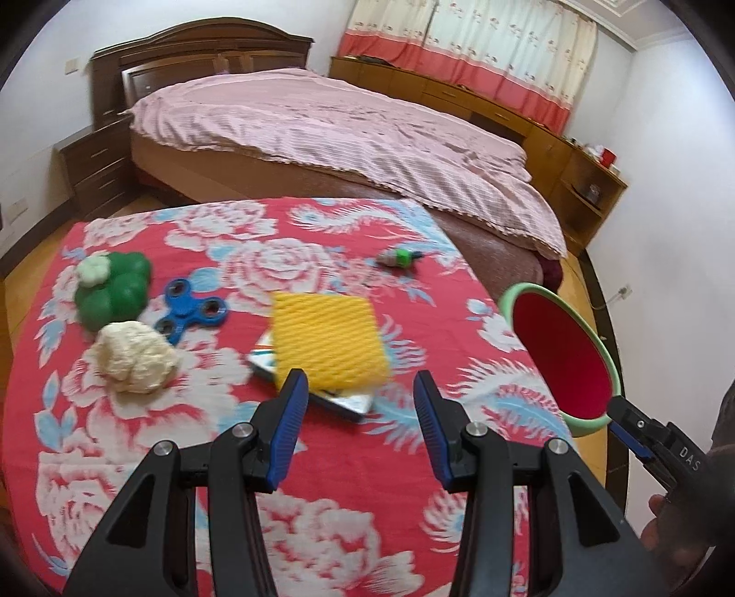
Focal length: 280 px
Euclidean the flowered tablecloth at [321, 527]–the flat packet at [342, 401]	8.8cm
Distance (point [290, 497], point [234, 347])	12.0cm
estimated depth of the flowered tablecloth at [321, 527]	13.3cm
